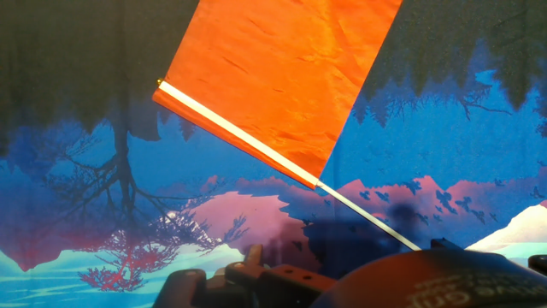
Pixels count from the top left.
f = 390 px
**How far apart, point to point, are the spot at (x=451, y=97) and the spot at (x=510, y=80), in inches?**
approx 2.6 in

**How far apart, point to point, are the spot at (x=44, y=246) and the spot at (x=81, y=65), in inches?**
approx 8.0 in

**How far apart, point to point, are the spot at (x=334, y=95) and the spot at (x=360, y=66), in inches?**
approx 1.7 in

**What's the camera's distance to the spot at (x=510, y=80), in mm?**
Looks like 422 mm.

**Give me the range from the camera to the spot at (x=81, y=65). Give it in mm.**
Looks like 420 mm.

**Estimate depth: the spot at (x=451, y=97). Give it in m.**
Estimated at 0.423 m.

